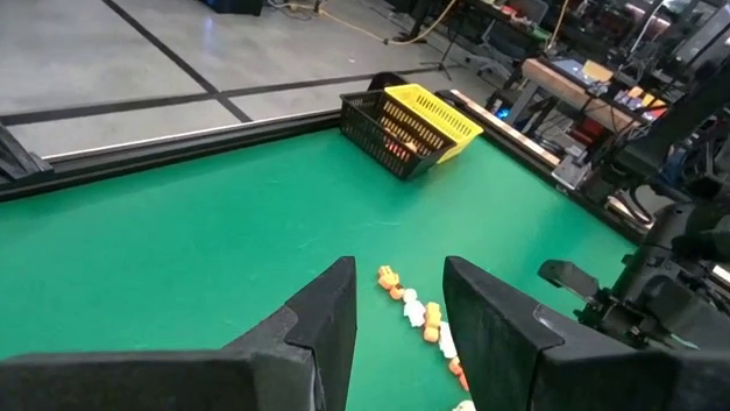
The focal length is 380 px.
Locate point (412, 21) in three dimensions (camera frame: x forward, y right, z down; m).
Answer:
(4.703, 0.593, -2.293)

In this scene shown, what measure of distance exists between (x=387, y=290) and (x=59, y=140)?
158.4cm

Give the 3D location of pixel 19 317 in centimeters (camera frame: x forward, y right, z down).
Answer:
(23.1, -21.4, 6.9)

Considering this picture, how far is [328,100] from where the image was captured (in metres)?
2.490

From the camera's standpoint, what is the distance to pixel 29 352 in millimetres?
227

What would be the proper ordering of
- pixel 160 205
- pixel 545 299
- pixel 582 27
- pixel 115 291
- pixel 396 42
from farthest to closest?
pixel 396 42, pixel 582 27, pixel 545 299, pixel 160 205, pixel 115 291

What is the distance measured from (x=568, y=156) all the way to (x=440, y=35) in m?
4.463

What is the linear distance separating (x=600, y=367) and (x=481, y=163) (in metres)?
0.659

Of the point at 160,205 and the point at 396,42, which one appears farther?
the point at 396,42

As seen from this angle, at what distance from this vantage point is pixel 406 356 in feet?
1.041

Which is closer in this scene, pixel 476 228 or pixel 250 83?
pixel 476 228

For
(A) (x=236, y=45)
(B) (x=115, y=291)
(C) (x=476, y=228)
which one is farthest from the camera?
(A) (x=236, y=45)

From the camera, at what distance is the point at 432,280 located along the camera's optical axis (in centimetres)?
39.9

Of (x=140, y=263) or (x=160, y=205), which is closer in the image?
(x=140, y=263)

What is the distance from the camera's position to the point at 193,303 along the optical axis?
0.920 ft

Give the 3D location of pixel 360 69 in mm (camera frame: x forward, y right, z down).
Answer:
(3130, -40, -1127)

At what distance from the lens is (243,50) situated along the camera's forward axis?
8.390 feet

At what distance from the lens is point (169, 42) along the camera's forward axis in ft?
7.408

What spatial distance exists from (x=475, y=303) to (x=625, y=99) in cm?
193.0

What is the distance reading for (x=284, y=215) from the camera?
0.385 meters

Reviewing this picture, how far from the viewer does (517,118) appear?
2211mm

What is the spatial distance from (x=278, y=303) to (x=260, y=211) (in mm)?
106

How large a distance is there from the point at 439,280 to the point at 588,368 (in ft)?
1.198
